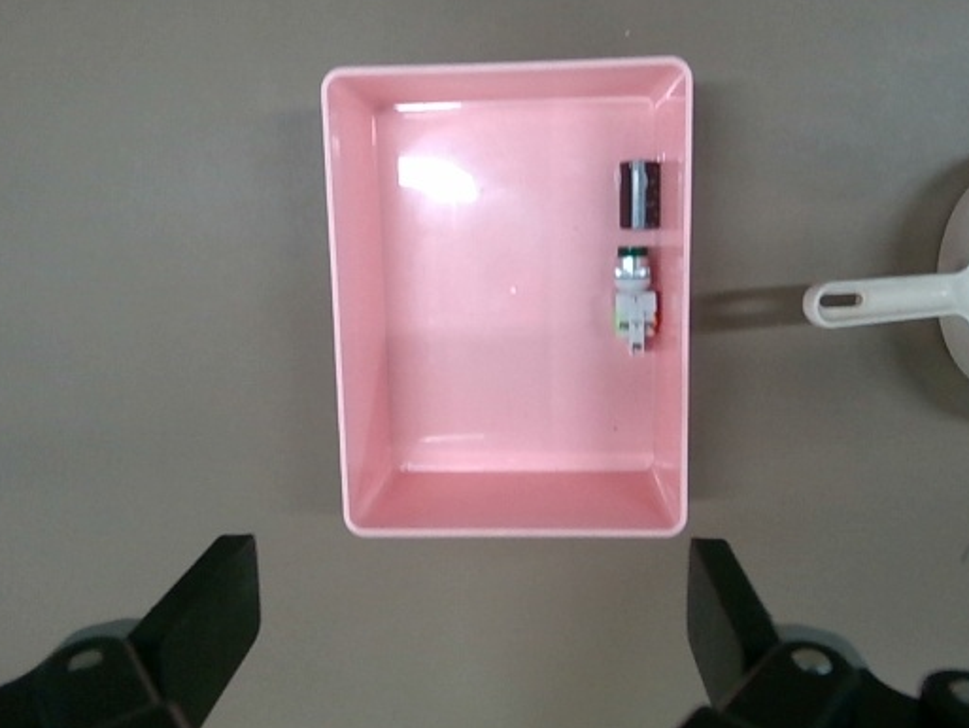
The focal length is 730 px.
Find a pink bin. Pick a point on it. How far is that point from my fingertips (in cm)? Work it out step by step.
Where the fingertips would meet: at (473, 582), depth ≈ 16.4 cm
Pink bin: at (499, 415), depth ≈ 60.6 cm
Ahead = object depth - fingertip depth = 60.6 - 16.4 = 44.2 cm
Right of the fingertips ≈ -0.6 cm
Down from the fingertips ≈ 2.9 cm
Total distance = √(ahead² + right² + down²) = √(44.2² + (-0.6)² + 2.9²) = 44.3 cm
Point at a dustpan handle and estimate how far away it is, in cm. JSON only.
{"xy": [867, 297], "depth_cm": 53.7}
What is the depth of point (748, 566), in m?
0.61
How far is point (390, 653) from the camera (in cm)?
63.5
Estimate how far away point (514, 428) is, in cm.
60.7
